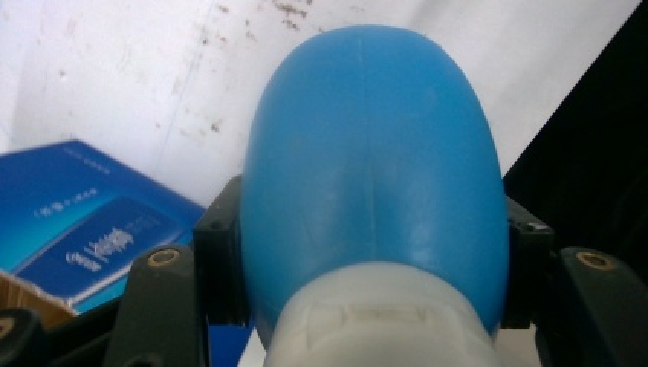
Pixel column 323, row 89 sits 7.8cm from the camera.
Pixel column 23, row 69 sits 31.6cm from the camera.
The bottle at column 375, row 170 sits 6.9cm from the camera.
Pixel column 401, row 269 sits 6.1cm from the camera.
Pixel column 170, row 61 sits 29.9cm from the camera.
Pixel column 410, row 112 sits 7.3cm from the camera.
